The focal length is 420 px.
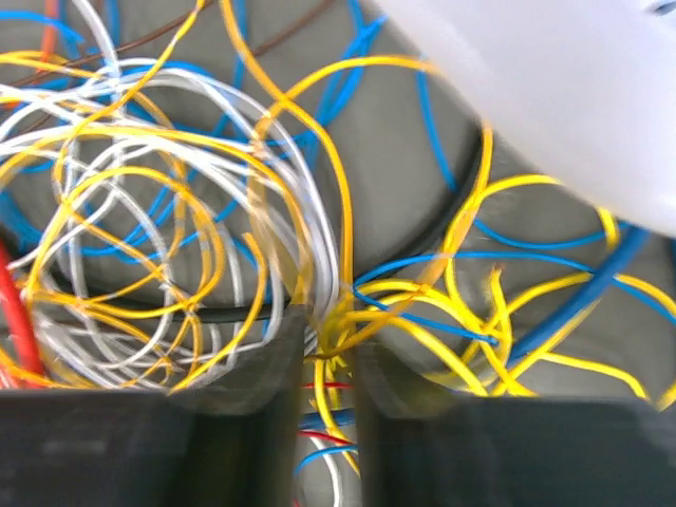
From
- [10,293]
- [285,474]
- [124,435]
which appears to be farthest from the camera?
[10,293]

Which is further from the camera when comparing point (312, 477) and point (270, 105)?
point (312, 477)

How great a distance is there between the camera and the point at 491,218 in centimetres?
14.7

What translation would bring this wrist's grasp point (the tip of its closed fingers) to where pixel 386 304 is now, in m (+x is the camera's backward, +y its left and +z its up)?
(-0.004, -0.021, 0.003)

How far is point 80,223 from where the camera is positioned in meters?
0.148

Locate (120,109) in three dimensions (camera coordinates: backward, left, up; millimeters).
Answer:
(-137, 72, 49)

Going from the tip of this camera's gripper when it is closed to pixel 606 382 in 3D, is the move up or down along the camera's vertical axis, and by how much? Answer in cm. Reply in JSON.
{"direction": "down", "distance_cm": 2.8}

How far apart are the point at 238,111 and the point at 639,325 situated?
0.537 feet

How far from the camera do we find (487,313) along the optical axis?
154 millimetres

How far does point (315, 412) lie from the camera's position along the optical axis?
0.162m

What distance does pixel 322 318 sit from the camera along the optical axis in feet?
0.479

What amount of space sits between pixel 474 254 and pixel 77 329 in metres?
0.151

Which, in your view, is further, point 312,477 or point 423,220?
point 312,477

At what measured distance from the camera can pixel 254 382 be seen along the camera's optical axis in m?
0.080

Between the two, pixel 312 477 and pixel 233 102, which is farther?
pixel 312 477

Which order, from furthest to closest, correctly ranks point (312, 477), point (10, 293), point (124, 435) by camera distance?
1. point (312, 477)
2. point (10, 293)
3. point (124, 435)

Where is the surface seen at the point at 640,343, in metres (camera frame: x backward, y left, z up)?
(-0.151, -0.112, -0.032)

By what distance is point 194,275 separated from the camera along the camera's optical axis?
0.152 m

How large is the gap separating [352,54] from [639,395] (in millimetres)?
163

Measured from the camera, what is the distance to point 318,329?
5.78 inches

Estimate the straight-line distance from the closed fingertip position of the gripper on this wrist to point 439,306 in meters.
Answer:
0.042

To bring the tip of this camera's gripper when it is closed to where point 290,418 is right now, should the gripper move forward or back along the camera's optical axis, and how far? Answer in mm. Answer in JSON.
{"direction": "back", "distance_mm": 58}

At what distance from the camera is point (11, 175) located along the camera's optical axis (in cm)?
14.8

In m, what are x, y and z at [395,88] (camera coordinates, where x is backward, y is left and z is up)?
(-0.142, -0.020, 0.058)

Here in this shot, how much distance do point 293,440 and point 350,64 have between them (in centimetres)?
11.8

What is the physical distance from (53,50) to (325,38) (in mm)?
97

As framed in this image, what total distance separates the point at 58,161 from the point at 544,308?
0.181m
